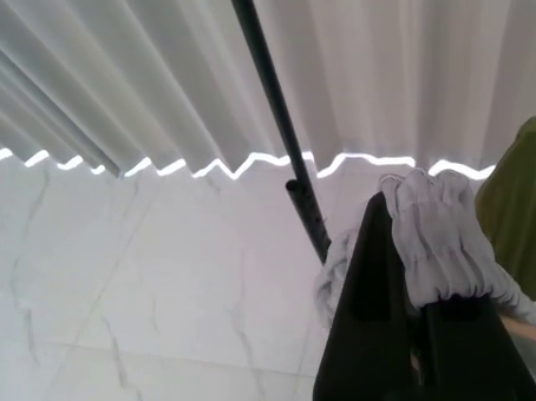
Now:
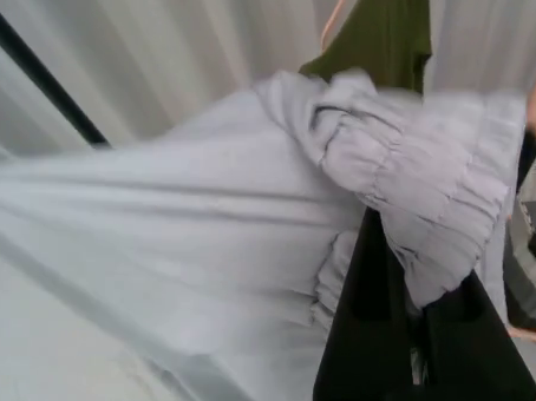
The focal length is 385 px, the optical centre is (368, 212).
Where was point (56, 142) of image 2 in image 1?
[234, 110]
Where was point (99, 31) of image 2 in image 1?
[299, 22]
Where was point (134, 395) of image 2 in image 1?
[237, 352]
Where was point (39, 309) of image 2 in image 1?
[185, 248]
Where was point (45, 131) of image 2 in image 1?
[229, 99]
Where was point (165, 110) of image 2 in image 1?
[330, 101]
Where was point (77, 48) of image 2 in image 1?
[276, 35]
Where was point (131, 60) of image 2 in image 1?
[316, 52]
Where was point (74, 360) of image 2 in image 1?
[200, 302]
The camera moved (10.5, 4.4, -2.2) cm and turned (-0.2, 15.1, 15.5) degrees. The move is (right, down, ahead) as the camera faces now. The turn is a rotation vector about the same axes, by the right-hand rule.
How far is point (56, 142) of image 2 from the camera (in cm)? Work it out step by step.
Same point in image 1: (234, 110)
Lens distortion: too large to triangulate
Estimated depth ≈ 125.6 cm
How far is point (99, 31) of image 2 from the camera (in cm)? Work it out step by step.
Same point in image 1: (299, 22)
Lens distortion: too large to triangulate
Estimated depth ≈ 99.0 cm
